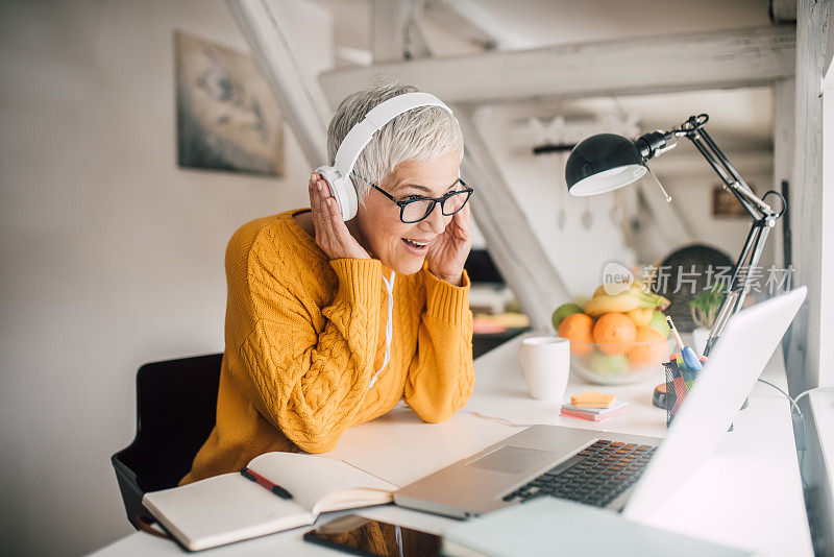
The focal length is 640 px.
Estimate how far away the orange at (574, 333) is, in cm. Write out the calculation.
Edges: (577, 313), (577, 355)
Actual size across the view: about 10.4 cm
Apparent size = 355 - 313 = 42 px
Distance = focal length * actual size / apparent size = 640 * 10.4 / 42 = 158.5 cm
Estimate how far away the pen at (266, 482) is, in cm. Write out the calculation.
Edges: (241, 470), (292, 499)
Actual size across the view: about 8.8 cm
Apparent size = sqrt((292 - 241)^2 + (499 - 470)^2) = 59 px
Distance = focal length * actual size / apparent size = 640 * 8.8 / 59 = 95.5 cm
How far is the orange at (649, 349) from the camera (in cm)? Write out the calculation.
Edges: (627, 351), (666, 351)
Actual size across the view: about 9.4 cm
Apparent size = 666 - 627 = 39 px
Distance = focal length * actual size / apparent size = 640 * 9.4 / 39 = 154.3 cm
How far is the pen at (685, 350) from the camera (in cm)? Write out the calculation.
Edges: (668, 316), (696, 372)
Actual size across the view: about 11.9 cm
Apparent size = sqrt((696 - 668)^2 + (372 - 316)^2) = 63 px
Distance = focal length * actual size / apparent size = 640 * 11.9 / 63 = 120.9 cm
